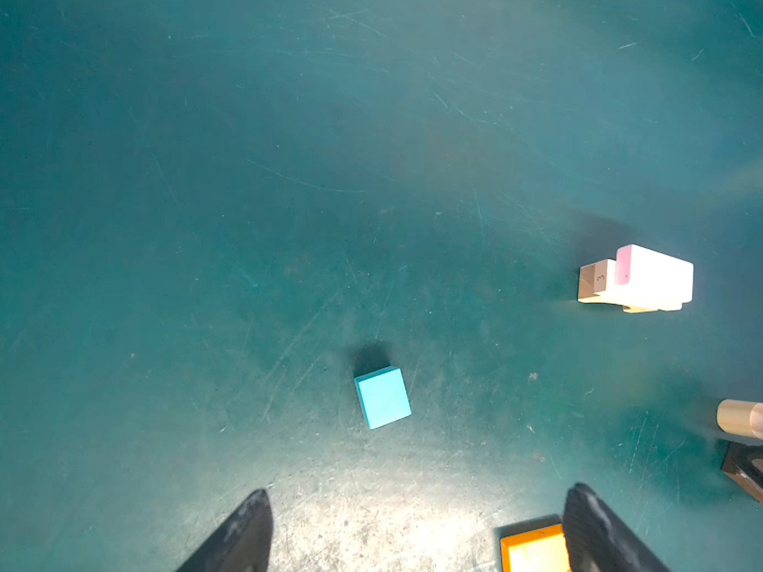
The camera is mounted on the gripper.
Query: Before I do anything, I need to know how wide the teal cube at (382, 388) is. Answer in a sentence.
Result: The physical width of the teal cube at (382, 388) comes out to 31 mm.
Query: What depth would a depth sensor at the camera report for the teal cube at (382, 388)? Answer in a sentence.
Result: Judging by eye, the teal cube at (382, 388) is 247 mm from the camera.
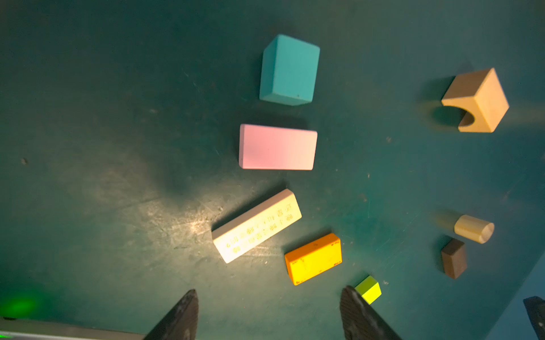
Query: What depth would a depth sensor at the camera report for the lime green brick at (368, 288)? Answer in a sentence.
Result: Judging by eye, the lime green brick at (368, 288) is 238 mm from the camera.
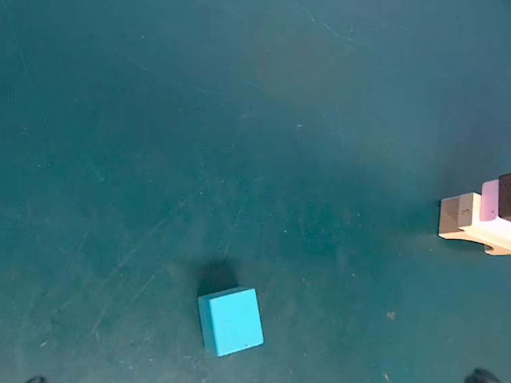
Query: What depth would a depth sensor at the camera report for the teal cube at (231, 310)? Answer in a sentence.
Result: Judging by eye, the teal cube at (231, 310) is 265 mm from the camera.
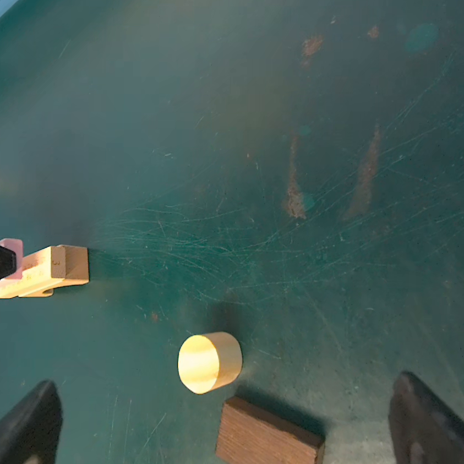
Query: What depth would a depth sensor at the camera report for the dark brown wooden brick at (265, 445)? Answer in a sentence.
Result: Judging by eye, the dark brown wooden brick at (265, 445) is 210 mm from the camera.
